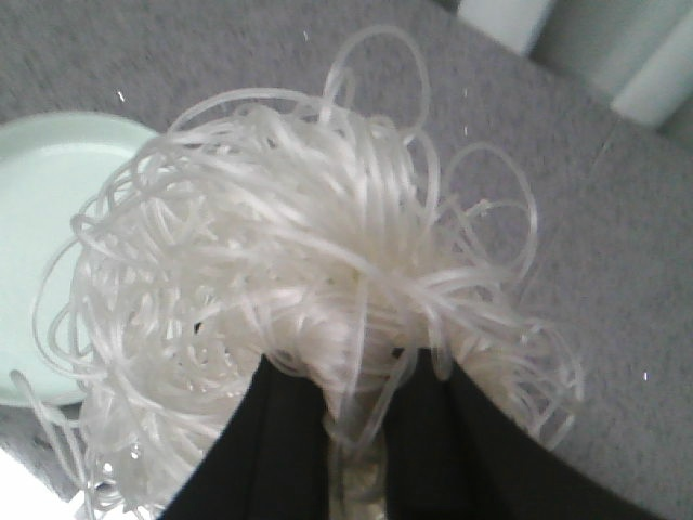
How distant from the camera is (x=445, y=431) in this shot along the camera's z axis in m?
0.084

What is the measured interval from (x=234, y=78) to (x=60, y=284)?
199mm

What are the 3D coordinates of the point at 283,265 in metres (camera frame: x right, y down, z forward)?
(-0.012, 0.004, 0.111)

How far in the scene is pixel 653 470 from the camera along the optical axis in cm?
32.9

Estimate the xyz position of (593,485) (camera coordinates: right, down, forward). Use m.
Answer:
(0.033, 0.031, 0.070)

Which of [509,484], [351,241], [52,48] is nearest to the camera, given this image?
[509,484]

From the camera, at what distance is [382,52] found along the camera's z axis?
0.451m

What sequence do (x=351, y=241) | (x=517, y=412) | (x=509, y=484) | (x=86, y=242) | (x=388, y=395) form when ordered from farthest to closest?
(x=517, y=412), (x=86, y=242), (x=351, y=241), (x=388, y=395), (x=509, y=484)

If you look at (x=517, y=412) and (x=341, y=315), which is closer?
(x=341, y=315)

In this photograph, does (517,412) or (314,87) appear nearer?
(517,412)

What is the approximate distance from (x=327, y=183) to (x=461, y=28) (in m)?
0.411

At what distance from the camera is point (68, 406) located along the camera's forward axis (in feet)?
0.981

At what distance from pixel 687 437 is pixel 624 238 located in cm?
14.1

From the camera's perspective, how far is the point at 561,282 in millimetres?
379

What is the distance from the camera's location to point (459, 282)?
11.3 cm

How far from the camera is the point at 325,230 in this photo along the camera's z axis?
11.2 cm

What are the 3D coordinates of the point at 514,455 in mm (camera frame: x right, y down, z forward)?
(24, 29, 74)

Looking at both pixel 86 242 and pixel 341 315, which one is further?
pixel 86 242

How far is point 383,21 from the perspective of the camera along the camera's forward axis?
0.465 meters

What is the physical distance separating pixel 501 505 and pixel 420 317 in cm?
4.1

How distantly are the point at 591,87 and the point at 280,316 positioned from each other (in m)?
0.447

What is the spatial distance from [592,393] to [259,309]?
1.015ft

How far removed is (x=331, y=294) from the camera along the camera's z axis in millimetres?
102
